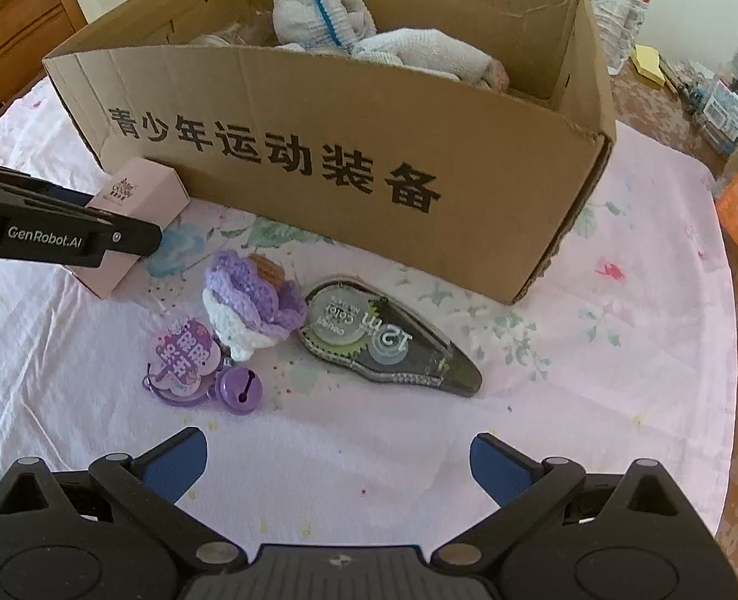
Operator: How far apart, point to point, are the purple crocheted keychain located at (249,298) and the cardboard box located at (354,181)? Answer in centimetres.
Robot: 6.5 centimeters.
Operator: What's the as-the-crow-flies distance from the spot at pixel (398,188) to the correction tape dispenser located at (381,341)? Answer in centimetres.
Robot: 6.4 centimeters.
Operator: Where along the depth axis is the purple crocheted keychain located at (249,298), counting from the camera? Answer in centimetres.
Robot: 15.3 centimeters.
Operator: the spot at pixel (77,503) or the cardboard box located at (354,181) nearer to camera
Robot: The spot at pixel (77,503).
Operator: how far away is the spot at pixel (77,503) from the spot at pixel (146,274)
Answer in centimetres.
Robot: 16.0 centimeters.
